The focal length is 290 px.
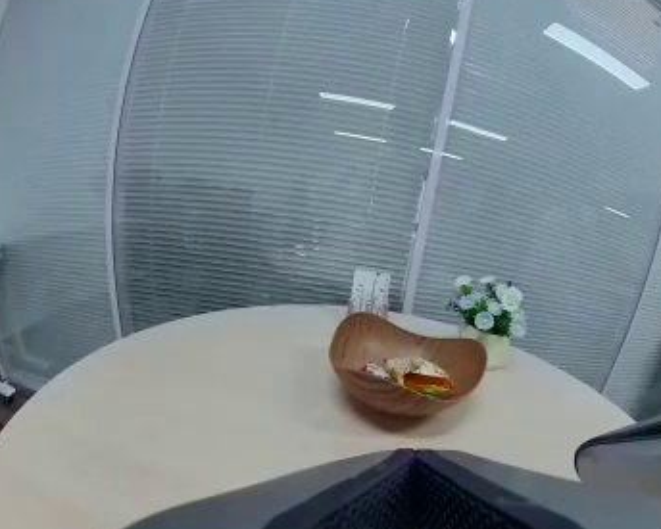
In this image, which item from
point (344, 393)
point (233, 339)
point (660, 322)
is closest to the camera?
point (344, 393)

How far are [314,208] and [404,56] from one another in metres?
0.559

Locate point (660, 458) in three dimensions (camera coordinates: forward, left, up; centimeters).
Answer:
(4.9, -12.3, -7.3)

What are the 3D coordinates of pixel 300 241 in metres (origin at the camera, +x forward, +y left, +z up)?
(0.952, 0.095, 0.074)

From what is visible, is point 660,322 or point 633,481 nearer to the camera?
point 633,481

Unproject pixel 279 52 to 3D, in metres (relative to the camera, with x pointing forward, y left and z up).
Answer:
(0.864, 0.189, 0.666)

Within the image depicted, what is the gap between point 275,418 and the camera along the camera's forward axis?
0.352 metres

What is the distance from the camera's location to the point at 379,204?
0.906 m

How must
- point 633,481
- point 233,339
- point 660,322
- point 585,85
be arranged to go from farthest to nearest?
point 660,322 > point 585,85 > point 233,339 > point 633,481

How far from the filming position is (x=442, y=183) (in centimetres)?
85.9

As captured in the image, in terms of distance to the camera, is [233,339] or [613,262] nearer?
[233,339]

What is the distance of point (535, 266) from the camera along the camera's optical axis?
2.817 feet

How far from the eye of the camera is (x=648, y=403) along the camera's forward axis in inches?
34.52

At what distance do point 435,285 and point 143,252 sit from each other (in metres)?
1.029

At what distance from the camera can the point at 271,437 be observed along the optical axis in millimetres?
316

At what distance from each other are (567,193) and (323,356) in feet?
3.221

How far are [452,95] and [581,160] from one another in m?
0.523

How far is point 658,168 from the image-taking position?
2.347 ft

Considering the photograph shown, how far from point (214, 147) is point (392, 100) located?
1.875 ft

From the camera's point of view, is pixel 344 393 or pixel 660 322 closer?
pixel 344 393

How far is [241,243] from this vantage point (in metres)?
0.974

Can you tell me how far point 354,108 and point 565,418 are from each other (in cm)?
96.5

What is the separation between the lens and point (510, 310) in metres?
0.451
